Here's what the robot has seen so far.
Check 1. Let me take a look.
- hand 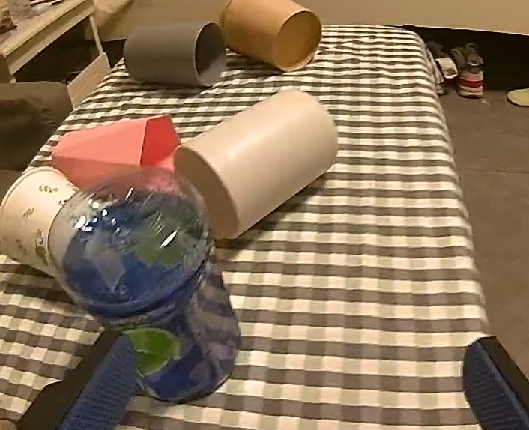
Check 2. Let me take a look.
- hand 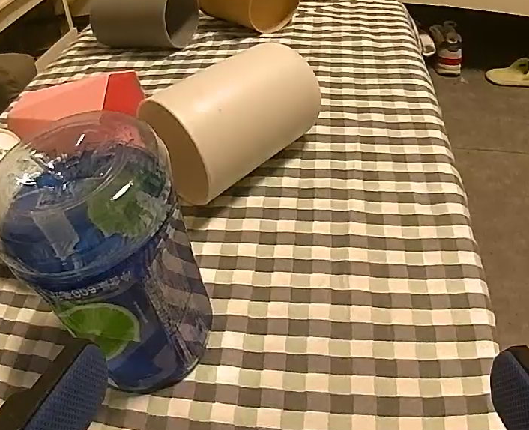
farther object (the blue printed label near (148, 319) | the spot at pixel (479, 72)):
The spot at pixel (479, 72)
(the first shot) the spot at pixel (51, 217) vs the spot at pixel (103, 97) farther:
The spot at pixel (103, 97)
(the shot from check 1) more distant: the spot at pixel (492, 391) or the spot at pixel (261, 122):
The spot at pixel (261, 122)
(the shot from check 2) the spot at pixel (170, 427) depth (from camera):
0.182 m
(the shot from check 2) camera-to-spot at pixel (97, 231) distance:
0.136 m
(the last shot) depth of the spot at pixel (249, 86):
0.255 m
